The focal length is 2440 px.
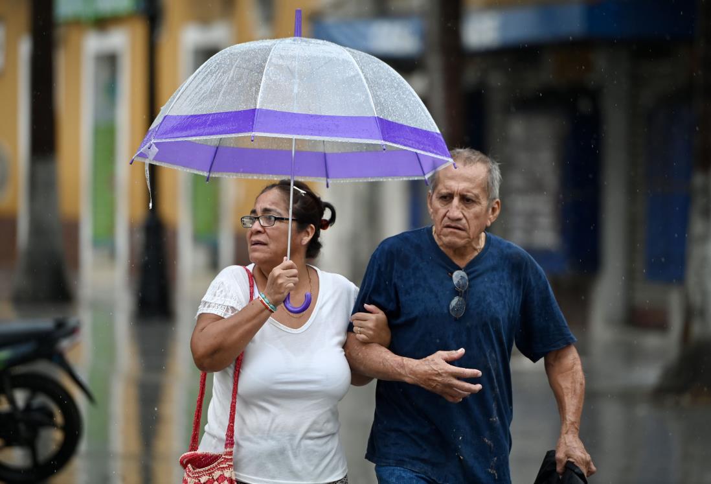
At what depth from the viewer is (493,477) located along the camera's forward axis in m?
8.62

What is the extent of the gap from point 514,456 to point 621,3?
1504 cm

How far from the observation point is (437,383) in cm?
822

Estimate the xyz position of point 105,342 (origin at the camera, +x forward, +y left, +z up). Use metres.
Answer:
(29.66, 3.04, -1.22)

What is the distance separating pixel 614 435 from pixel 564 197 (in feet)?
56.3

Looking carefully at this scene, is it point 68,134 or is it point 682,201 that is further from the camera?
point 68,134

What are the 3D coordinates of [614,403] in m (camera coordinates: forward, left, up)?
(21.94, -2.33, -1.45)

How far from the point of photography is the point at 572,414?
8.81 meters

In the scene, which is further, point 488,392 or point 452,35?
point 452,35

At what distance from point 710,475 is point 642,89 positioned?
17659mm

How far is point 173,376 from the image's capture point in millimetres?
23906

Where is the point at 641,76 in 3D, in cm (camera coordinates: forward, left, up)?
(3372, -395, 228)

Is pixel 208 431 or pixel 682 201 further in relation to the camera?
pixel 682 201

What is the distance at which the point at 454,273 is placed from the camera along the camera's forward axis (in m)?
8.61

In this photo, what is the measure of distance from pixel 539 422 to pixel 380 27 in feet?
56.8

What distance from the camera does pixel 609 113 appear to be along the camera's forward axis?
34.4m

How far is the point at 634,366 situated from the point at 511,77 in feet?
36.3

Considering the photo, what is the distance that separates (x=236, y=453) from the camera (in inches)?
324

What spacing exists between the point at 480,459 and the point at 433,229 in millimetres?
917

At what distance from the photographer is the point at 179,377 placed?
23.7 meters

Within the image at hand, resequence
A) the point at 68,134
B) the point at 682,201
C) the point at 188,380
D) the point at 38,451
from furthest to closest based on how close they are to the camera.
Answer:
the point at 68,134 → the point at 682,201 → the point at 188,380 → the point at 38,451

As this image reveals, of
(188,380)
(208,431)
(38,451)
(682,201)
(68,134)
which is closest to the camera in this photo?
(208,431)

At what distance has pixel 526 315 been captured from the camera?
892cm
